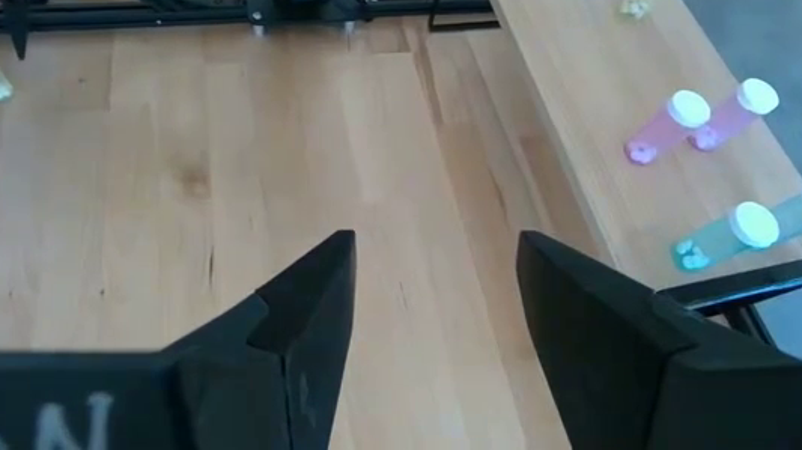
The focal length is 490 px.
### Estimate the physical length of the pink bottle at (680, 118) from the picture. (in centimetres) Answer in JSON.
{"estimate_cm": 6}

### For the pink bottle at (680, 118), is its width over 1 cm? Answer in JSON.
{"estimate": true}

